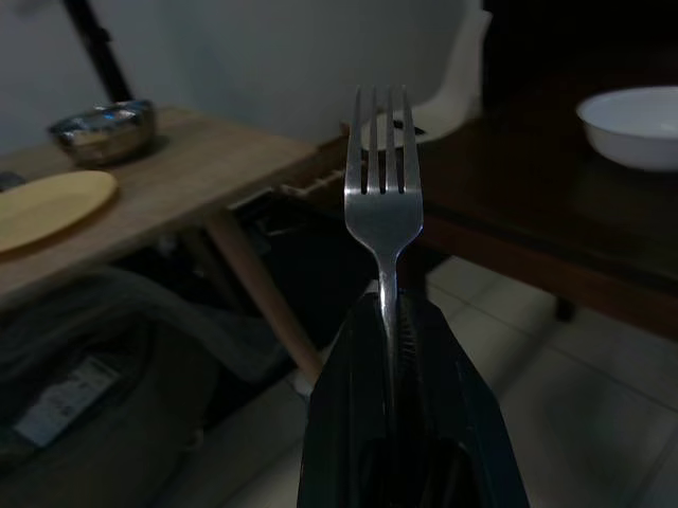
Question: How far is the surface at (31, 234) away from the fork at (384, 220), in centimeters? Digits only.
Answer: 47.5

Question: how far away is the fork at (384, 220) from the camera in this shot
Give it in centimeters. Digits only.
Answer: 11.6

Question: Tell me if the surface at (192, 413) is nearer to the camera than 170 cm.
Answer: Yep

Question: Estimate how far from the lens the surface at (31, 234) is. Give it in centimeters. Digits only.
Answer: 44.9

